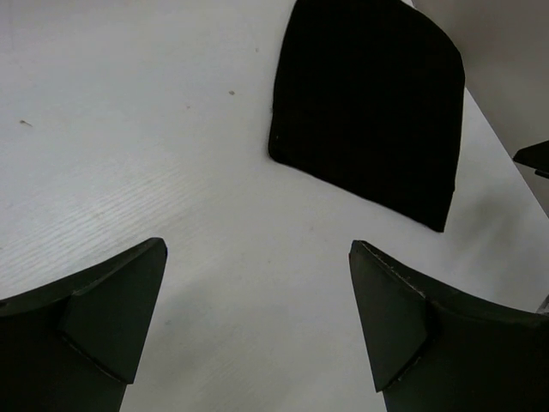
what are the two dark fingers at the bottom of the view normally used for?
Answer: gripping and picking up objects
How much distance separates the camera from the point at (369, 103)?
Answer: 0.457m
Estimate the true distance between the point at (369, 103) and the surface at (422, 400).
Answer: 0.433m
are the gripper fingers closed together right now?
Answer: No, they're open with a gap between them.
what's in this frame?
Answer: A wrist or gripper camera view of two dark gripper fingers over a whitish surface, with a flat black cloth-like piece lying near the top and part of another dark object at the right edge.
